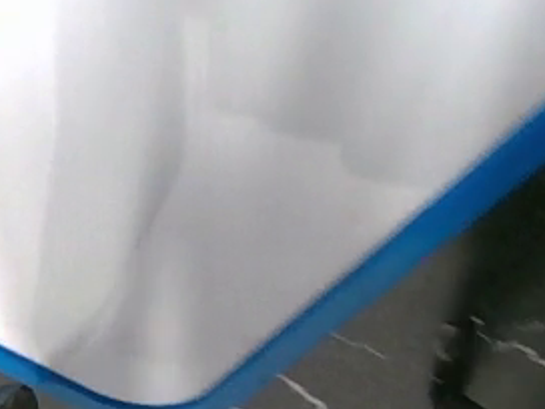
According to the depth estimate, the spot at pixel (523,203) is 117 millimeters from the camera.
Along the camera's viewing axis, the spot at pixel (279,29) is 103 millimeters out.
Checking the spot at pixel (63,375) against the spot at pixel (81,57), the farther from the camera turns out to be the spot at pixel (63,375).
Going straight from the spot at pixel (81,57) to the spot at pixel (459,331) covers 70 millimeters.
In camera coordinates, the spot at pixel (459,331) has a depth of 135 millimeters.
